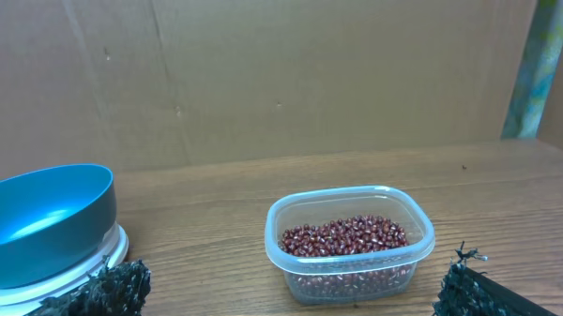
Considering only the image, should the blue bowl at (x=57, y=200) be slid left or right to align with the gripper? right
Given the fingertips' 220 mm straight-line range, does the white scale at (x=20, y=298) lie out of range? Yes.
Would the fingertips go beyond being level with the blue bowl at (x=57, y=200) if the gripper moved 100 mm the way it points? No.
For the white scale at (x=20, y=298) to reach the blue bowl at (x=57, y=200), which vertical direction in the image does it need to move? up
